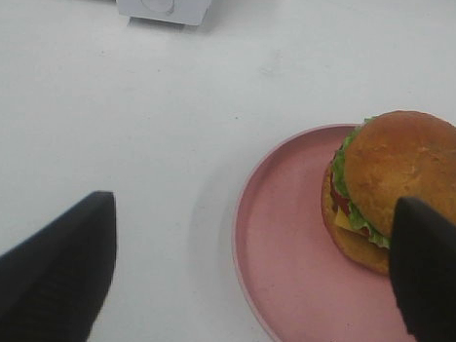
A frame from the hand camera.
Operator: Looking at this wrist-camera photo, should the end effector go up or down to be pointed right at the pink plate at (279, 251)?
Robot: Down
Operator: How far from the camera would you say the pink plate is?
Robot: ~36.2 centimetres
Operator: Is the pink plate to your left, gripper-wise? (yes/no)
Robot: No
Operator: How far left or right of the fingertips is the burger?
Robot: Right: 9.4 centimetres
Operator: Along the approach direction, how far is the burger past the fingertips?
Robot: ~15.0 centimetres
